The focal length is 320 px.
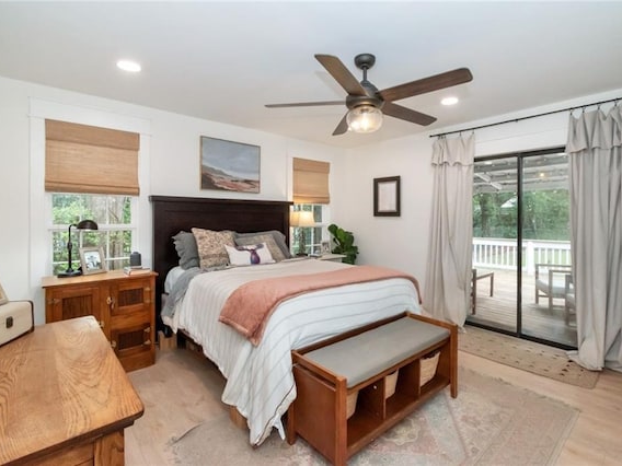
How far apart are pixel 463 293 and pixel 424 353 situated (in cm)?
197

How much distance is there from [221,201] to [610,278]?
4.01 meters

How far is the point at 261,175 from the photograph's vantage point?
4.35 metres

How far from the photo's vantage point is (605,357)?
9.16 ft

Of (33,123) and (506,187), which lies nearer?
(33,123)

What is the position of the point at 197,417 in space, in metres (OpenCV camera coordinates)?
(-0.76, 1.25, 2.22)

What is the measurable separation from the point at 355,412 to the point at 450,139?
10.9ft

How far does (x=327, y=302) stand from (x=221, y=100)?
2280 millimetres

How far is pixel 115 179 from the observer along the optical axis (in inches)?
129

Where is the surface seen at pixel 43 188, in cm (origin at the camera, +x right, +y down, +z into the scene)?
(-236, -39, 296)

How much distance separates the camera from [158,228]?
11.5 ft

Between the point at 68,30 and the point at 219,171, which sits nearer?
the point at 68,30

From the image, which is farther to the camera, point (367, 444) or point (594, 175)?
point (594, 175)

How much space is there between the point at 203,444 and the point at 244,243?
2.05 m

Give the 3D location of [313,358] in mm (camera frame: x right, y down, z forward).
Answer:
(20, 744, 1914)

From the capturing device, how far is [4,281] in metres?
2.82

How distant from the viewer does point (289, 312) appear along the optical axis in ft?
6.61

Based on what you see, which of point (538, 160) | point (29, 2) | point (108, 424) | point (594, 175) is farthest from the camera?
point (538, 160)

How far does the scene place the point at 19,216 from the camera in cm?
288

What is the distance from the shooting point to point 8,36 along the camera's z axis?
2188 mm

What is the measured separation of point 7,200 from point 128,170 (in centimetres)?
96

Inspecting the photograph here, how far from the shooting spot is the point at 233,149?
13.4 ft

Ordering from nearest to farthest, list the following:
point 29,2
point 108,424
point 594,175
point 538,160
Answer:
point 108,424 < point 29,2 < point 594,175 < point 538,160
